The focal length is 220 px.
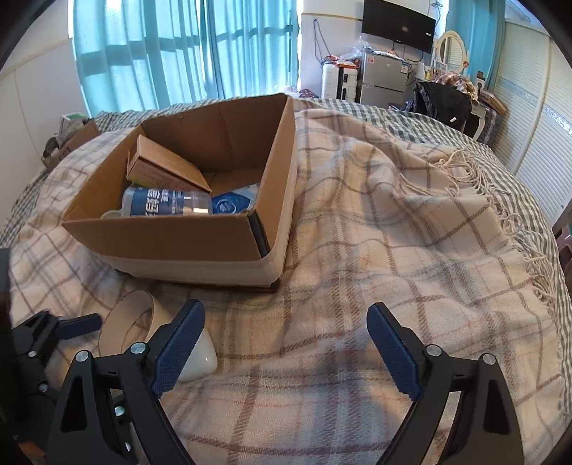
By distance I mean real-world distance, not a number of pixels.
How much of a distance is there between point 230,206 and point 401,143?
0.28 m

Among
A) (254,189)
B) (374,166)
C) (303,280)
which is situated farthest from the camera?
(374,166)

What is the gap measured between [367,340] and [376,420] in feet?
0.16

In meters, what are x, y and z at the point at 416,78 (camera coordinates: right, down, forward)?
(1.243, -1.490, 1.474)

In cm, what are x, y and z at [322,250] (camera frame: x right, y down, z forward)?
(3.3, 1.6, 20.1)

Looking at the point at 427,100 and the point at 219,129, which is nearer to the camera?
the point at 219,129

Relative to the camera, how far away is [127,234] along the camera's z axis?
0.13 metres

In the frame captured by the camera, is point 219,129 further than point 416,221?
Yes

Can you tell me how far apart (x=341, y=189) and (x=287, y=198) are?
0.305ft

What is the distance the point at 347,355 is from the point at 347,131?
0.33 m

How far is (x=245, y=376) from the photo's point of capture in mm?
123

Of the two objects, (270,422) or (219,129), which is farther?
(219,129)

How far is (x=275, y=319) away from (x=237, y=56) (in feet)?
8.16

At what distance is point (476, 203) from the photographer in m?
0.15

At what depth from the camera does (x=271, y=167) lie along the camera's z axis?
0.449 ft

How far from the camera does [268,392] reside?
0.11 metres

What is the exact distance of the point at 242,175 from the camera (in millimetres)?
297

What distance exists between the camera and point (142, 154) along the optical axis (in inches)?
7.25

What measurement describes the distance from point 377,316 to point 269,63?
2474 mm

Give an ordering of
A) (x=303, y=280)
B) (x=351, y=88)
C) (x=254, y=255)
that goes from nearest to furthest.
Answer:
(x=254, y=255) → (x=303, y=280) → (x=351, y=88)

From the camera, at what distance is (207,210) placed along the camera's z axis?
0.20m

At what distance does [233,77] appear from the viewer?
6.233 feet

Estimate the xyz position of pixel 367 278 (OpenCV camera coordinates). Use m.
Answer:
(0.064, 0.036, 0.165)
